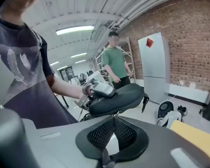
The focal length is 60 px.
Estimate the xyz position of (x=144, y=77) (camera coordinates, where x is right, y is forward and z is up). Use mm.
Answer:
(947, 1277, 161)

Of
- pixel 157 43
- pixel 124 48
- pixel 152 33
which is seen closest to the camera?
pixel 157 43

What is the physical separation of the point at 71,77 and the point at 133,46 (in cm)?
514.1

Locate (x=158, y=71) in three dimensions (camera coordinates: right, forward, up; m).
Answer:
(1.027, 0.889, 0.259)

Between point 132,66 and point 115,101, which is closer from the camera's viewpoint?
point 115,101

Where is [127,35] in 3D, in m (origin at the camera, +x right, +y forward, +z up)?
(0.808, 1.877, 1.907)

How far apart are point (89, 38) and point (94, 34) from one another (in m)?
0.463

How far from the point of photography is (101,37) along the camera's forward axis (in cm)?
279.7

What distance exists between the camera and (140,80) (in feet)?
6.970

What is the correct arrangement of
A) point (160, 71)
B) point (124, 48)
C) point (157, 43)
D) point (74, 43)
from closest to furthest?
point (157, 43)
point (160, 71)
point (124, 48)
point (74, 43)

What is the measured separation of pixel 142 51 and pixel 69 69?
18.042ft

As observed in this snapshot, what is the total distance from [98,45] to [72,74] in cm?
323.9

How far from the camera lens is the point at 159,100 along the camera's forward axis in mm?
1034

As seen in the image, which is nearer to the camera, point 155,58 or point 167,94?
point 155,58

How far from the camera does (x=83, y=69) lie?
16.787 ft

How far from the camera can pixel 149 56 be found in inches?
37.87

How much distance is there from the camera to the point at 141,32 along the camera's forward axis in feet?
4.324

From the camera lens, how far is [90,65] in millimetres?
5223

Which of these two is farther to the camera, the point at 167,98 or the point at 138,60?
the point at 138,60

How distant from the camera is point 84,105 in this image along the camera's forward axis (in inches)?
7.89

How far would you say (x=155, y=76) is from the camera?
99.7cm

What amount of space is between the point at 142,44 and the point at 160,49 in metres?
0.426

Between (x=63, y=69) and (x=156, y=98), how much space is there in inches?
245.26
